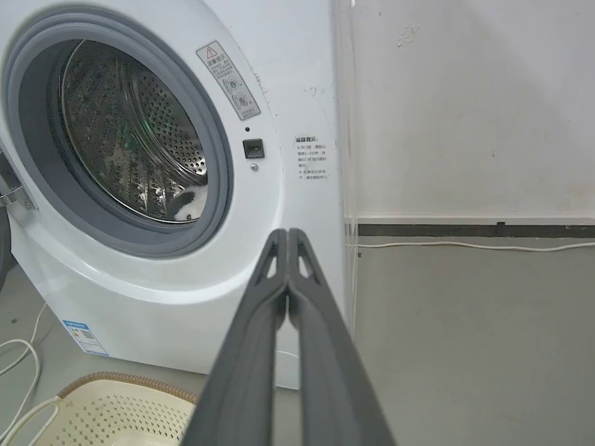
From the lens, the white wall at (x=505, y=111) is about 78 centimetres away.
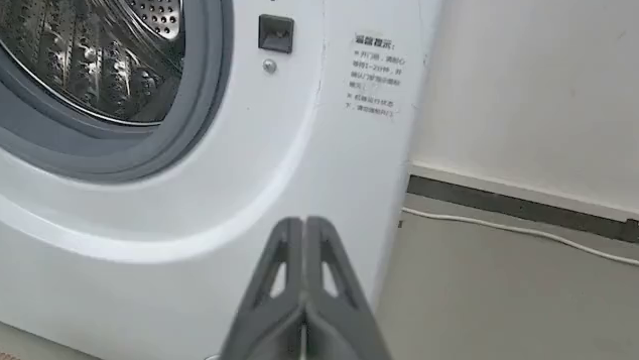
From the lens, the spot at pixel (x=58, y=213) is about 50 centimetres away.
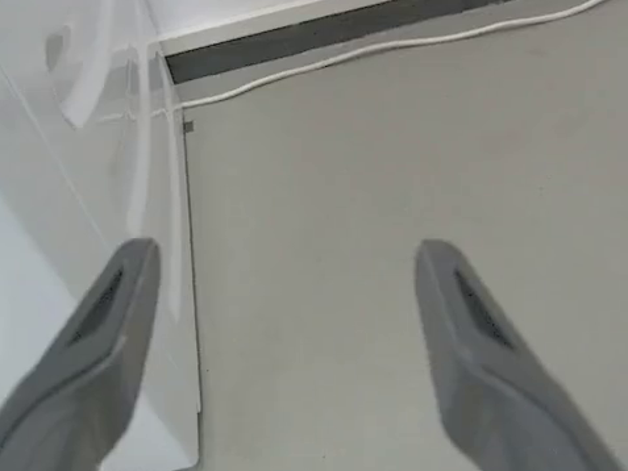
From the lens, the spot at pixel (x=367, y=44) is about 86 centimetres away.
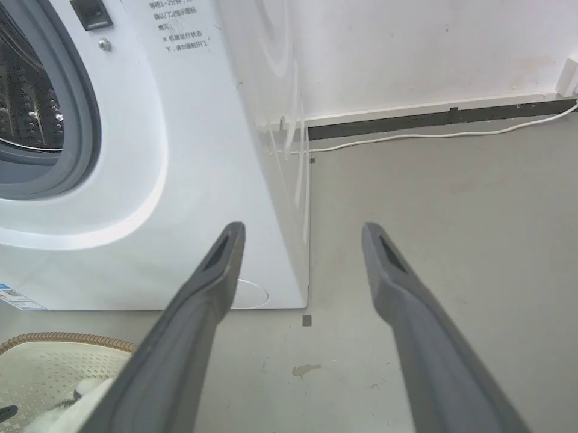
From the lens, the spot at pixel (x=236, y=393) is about 47 centimetres away.
